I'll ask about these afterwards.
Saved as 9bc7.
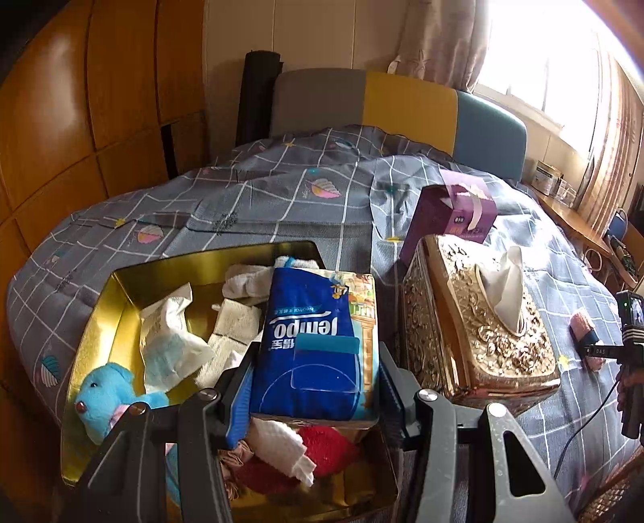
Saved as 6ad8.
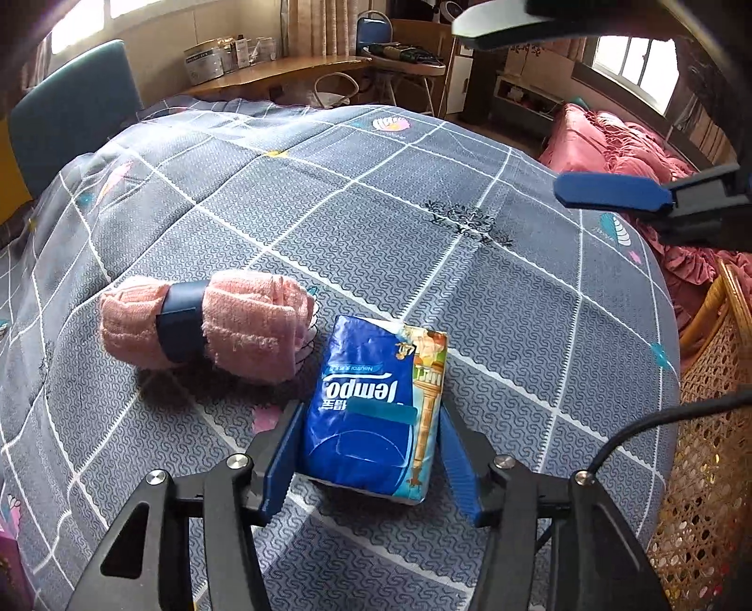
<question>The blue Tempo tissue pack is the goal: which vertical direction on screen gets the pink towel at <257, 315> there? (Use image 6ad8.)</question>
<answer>Down</answer>
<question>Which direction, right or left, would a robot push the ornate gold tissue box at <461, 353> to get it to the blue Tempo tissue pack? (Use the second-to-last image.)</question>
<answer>Left</answer>
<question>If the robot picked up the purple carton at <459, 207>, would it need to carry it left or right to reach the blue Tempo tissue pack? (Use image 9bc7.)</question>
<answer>Left</answer>
